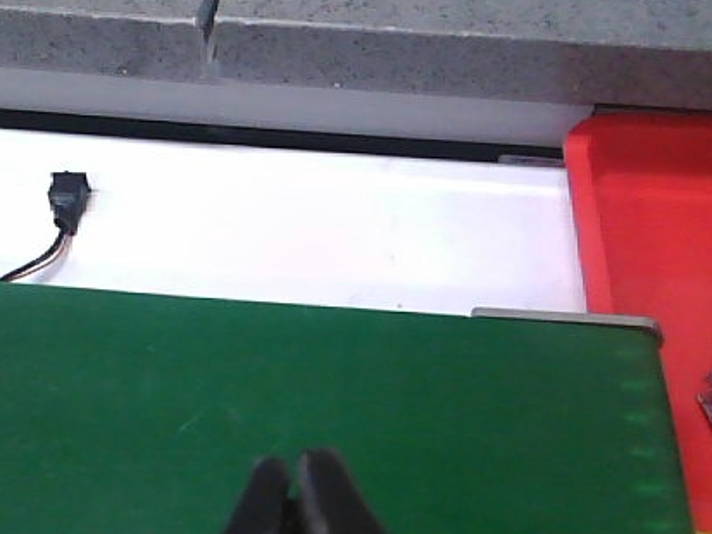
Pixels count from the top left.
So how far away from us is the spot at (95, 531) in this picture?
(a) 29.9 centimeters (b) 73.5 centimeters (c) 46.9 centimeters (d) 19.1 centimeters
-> a
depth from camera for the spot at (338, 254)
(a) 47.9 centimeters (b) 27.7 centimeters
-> a
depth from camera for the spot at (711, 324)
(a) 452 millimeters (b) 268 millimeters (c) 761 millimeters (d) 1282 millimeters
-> a
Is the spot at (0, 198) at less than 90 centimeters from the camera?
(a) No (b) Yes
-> b
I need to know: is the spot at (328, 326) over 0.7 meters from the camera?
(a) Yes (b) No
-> b
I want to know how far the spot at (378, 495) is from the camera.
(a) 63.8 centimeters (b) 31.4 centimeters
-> b
